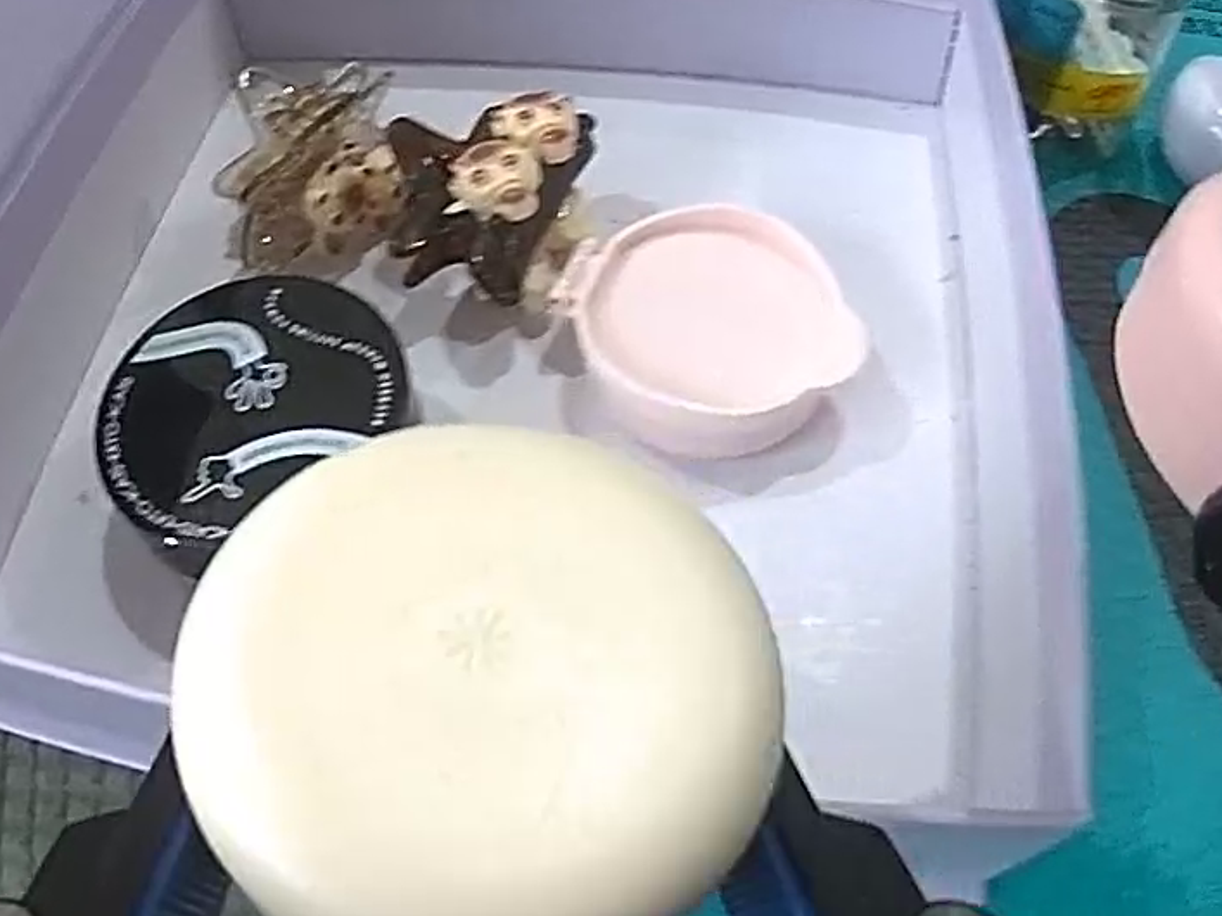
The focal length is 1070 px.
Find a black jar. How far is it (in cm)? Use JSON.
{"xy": [253, 422], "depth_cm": 20.2}
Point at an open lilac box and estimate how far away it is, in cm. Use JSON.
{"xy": [961, 25], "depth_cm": 24.5}
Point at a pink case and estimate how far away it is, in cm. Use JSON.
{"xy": [711, 353], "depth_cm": 21.6}
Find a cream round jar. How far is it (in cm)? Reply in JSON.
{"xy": [477, 716], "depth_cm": 7.7}
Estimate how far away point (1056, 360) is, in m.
0.161
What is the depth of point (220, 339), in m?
0.214
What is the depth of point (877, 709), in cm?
19.1
